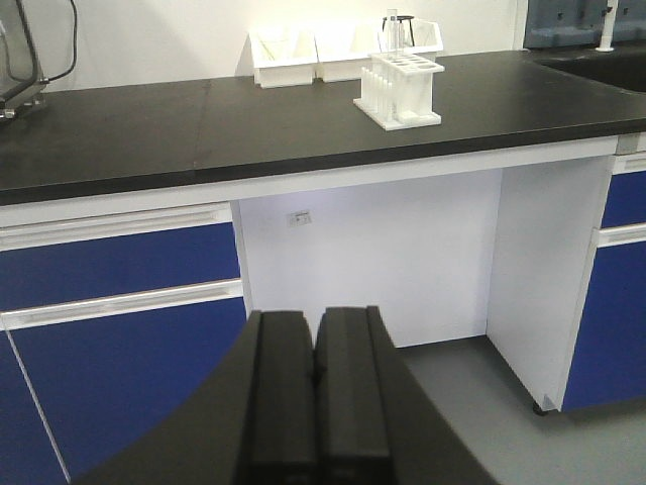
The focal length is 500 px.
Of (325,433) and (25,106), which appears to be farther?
(25,106)

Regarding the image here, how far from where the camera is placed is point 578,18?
146.4 cm

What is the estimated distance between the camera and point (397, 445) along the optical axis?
7.2cm

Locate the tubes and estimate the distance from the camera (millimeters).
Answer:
[390,32], 1293 millimeters

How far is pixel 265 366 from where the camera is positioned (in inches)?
3.80

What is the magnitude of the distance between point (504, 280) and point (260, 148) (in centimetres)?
83.1

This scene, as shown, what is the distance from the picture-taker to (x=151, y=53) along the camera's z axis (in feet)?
4.476

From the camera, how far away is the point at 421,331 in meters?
1.442

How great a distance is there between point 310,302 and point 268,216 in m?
0.281

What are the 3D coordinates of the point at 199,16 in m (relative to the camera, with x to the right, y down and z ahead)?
(-0.302, -0.549, 1.344)

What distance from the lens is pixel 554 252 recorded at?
42.56 inches

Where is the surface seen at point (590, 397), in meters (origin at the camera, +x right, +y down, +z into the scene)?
(0.631, 0.399, 1.133)

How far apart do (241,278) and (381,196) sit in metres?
0.501

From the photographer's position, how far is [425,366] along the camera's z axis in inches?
54.73

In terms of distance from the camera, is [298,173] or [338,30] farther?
[338,30]

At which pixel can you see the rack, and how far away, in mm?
[401,91], 866 mm

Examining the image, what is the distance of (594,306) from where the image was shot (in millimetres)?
1011

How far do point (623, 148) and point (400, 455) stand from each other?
0.961 metres
